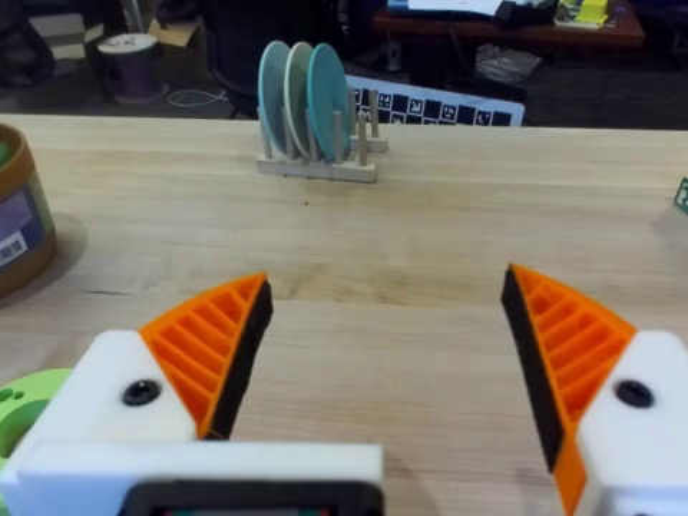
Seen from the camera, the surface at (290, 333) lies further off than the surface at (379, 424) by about 0.062m.
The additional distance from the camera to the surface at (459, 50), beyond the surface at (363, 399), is 1.021m.
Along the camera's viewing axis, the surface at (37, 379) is 0.340m out.
